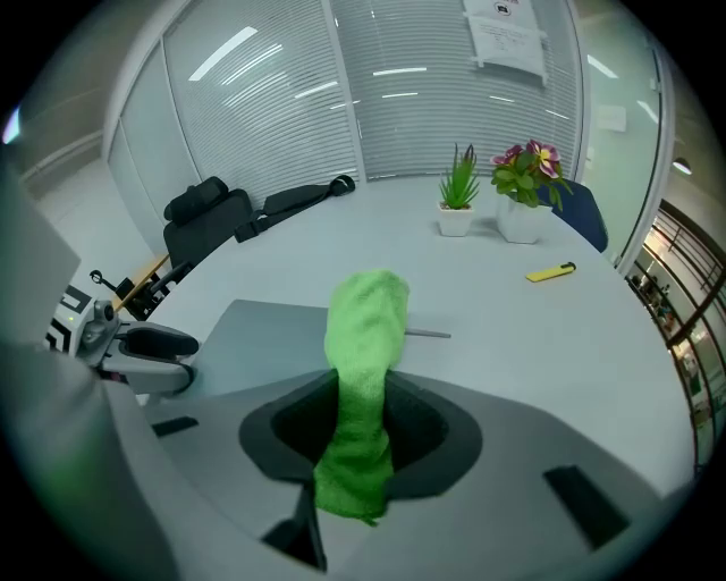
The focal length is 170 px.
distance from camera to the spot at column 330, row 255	11 inches.
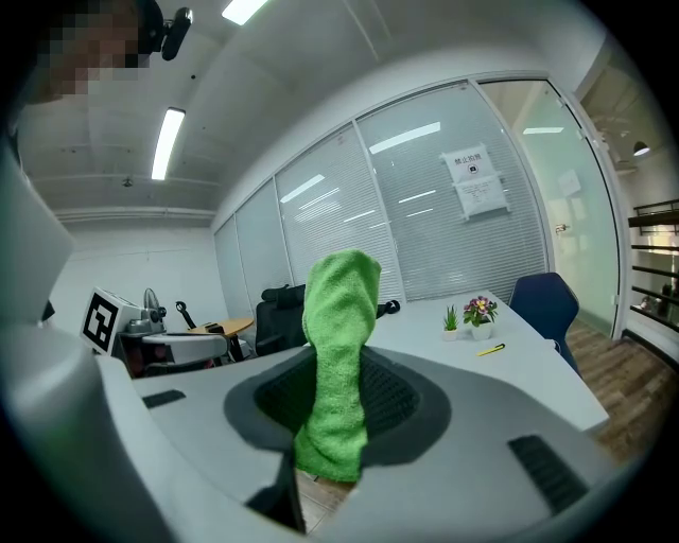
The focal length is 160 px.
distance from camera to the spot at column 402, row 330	28 inches.
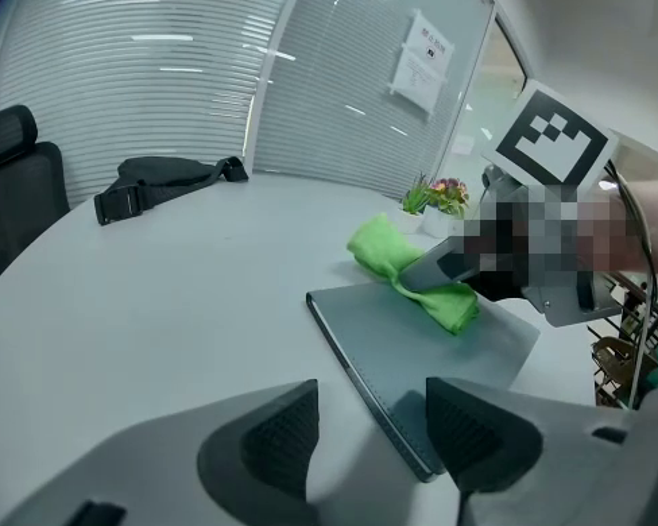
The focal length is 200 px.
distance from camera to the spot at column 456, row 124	40 inches.
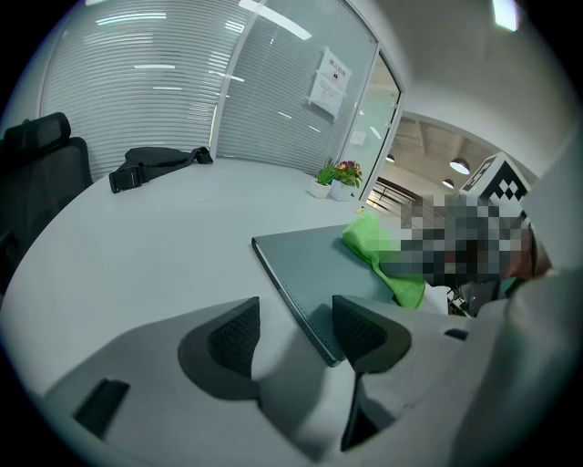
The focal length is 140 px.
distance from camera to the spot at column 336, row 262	6 inches.
